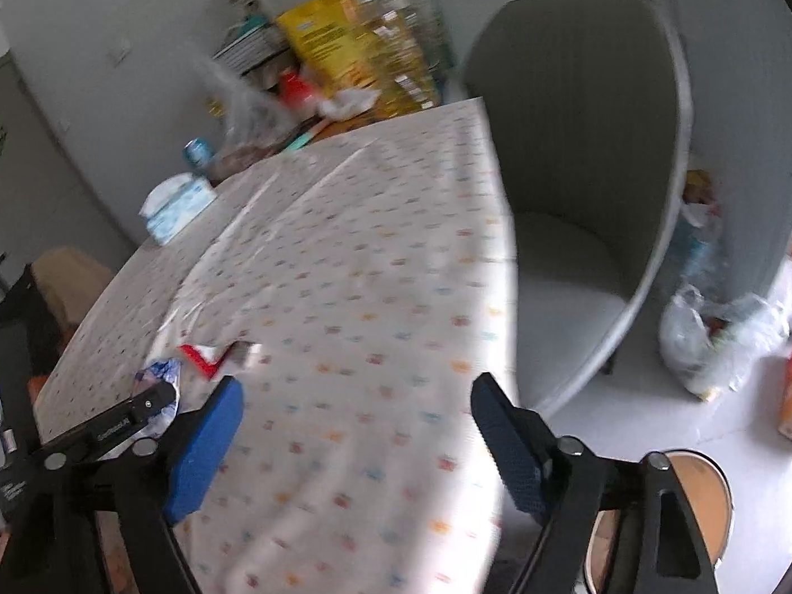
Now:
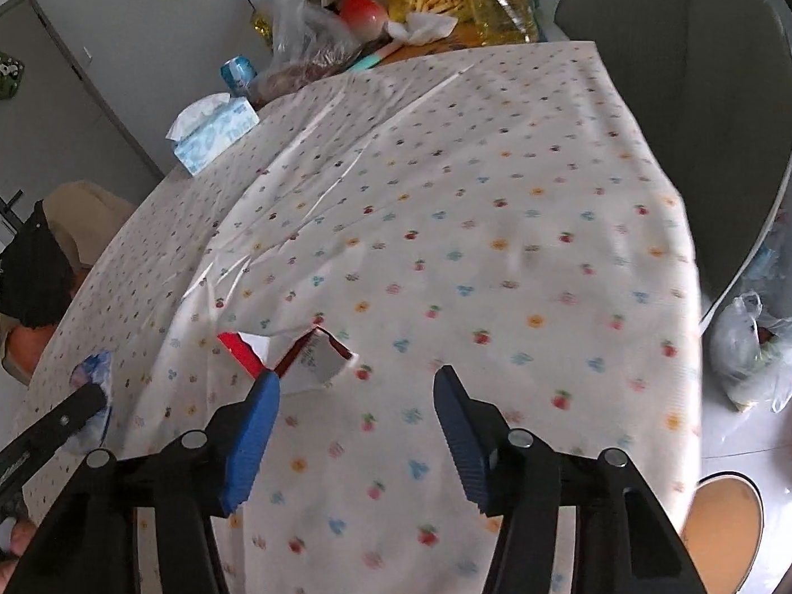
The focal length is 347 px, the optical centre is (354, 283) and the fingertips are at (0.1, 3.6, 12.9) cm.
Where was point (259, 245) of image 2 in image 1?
[210, 293]
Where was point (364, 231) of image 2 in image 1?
[275, 276]
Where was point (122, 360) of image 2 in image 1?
[113, 382]
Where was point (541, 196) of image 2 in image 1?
[389, 237]
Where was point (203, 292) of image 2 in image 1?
[172, 327]
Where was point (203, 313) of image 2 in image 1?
[172, 341]
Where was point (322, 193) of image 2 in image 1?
[253, 254]
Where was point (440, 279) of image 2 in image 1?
[315, 301]
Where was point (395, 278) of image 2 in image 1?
[289, 303]
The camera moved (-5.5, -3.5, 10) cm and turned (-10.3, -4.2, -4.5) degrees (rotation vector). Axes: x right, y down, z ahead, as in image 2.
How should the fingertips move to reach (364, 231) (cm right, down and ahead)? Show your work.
In image 1: (275, 276)
Lens distortion: small
Without the rotation = (275, 276) rotated by (10.3, 4.2, 4.5) degrees = (303, 208)
Shift in x = 303 - 364 = -61 px
Pixels from centre = 303 - 354 = -51 px
Depth = (focal length * move right - pixels from centre * move ahead) / shift = (347 * (-5.5) - (-51) * 10) / (-61) = (-1908.5 - (-510)) / (-61) = -1398.5 / (-61) = 22.9 cm
Right of the camera = (x - centre x) * depth / focal length = (364 - 354) * 22.9 / 347 = 0.7 cm
Down from the camera = (y - centre y) * depth / focal length = (231 - 283) * 22.9 / 347 = -3.4 cm
From the fingertips = (right, down, depth) - fingertips = (0.7, -3.4, 22.9) - (0.1, 3.6, 12.9) = (0.6, -7.0, 10.0) cm
Between the fingers? no
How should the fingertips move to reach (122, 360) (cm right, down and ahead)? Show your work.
In image 1: (113, 382)
Lens distortion: too large to triangulate
Depth by eye ≈ 25.7 cm
Right of the camera ≈ -21.0 cm
Down from the camera ≈ 6.9 cm
From the fingertips = (right, down, depth) - fingertips = (-21.0, 6.9, 25.7) - (0.1, 3.6, 12.9) = (-21.1, 3.3, 12.8) cm
Between the fingers? no
